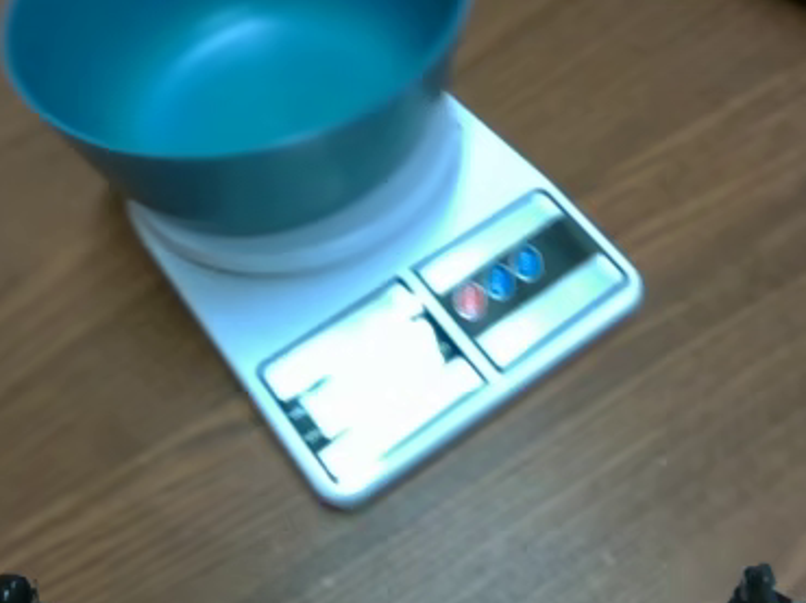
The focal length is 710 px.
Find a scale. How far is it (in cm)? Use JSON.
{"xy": [391, 314], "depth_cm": 27.3}
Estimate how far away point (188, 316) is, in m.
0.306
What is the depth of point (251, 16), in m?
0.321
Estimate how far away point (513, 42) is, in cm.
37.1
